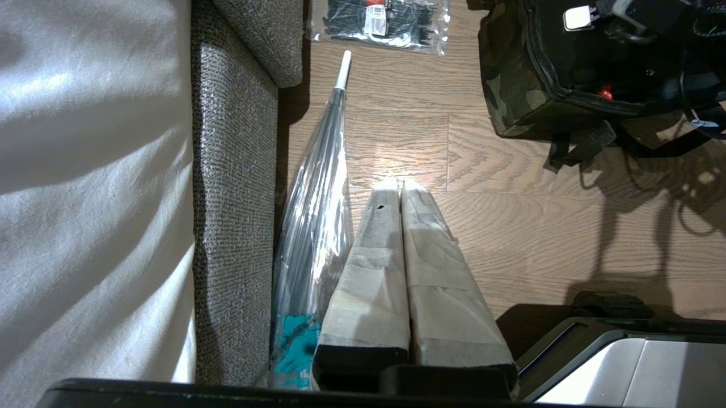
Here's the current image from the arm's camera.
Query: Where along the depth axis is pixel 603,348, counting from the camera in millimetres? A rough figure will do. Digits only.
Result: 365
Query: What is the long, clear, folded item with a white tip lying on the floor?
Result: A transparent umbrella
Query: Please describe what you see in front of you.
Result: Your taped gripper fingers point out over a wood floor, with a folded clear umbrella lying beside them. On the left is grey woven upholstery next to pale fabric. A plastic packet of dark items lies at the top, and an open camouflage bag with cables and gear sits at the upper right.
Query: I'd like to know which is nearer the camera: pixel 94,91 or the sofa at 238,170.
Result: pixel 94,91
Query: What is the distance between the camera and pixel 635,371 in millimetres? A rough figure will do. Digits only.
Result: 364
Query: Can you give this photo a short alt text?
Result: Robot gripper above a cluttered wooden floor
